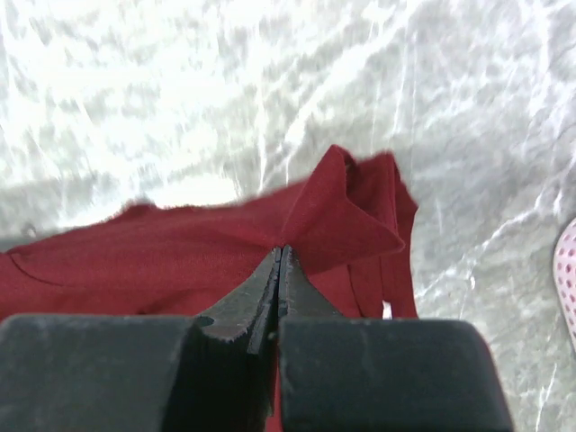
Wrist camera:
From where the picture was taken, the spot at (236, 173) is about 28 cm away.
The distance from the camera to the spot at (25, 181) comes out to 29 cm.
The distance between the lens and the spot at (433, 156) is 28 cm.
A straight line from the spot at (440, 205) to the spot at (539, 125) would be 10 cm long.
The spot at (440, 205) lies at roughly 28 cm from the camera.
